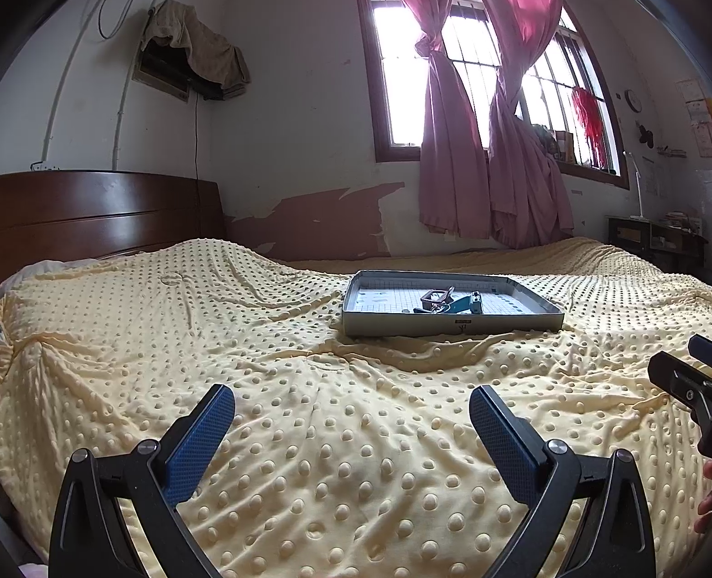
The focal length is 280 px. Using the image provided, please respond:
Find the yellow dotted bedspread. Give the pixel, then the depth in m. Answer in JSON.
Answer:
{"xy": [310, 401], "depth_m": 0.236}

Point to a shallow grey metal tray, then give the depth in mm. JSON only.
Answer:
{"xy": [448, 326], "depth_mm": 364}

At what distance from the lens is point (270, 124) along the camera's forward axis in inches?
50.84

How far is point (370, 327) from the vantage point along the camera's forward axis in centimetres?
37.8

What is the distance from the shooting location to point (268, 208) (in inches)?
55.47

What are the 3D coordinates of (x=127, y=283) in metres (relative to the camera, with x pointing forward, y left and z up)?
(0.428, 0.460, 0.020)

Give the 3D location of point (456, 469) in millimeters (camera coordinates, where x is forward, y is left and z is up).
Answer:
(145, -66, -115)

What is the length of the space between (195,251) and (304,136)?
0.99m

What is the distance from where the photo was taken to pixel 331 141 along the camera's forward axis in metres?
1.31

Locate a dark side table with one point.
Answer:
(653,240)

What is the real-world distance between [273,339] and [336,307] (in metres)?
0.15

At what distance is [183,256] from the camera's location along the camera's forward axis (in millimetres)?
591

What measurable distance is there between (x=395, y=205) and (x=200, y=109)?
1213 mm

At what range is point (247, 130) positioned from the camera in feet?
4.26

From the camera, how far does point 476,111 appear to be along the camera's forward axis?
4.026ft

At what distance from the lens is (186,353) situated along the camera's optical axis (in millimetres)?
324

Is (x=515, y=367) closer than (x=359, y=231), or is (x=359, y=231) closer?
(x=515, y=367)

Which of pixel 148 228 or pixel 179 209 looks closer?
pixel 148 228

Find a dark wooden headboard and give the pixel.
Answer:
(101,213)

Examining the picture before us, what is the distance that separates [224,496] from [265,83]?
5.821 feet

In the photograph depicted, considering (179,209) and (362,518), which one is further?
(179,209)
